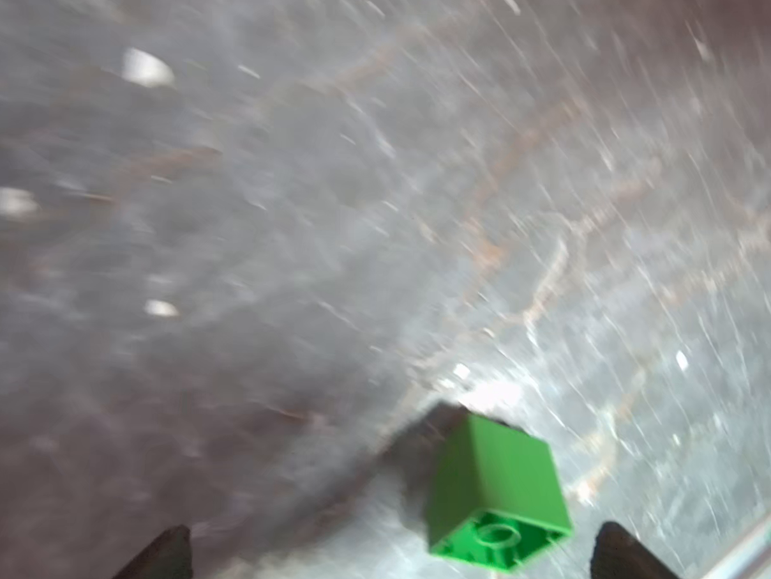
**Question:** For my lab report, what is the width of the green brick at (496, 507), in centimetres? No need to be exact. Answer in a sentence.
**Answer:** Edge to edge, the green brick at (496, 507) spans 4cm.

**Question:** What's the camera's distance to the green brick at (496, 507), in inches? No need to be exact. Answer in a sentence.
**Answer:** Along the camera's viewing axis, the green brick at (496, 507) is 5in out.

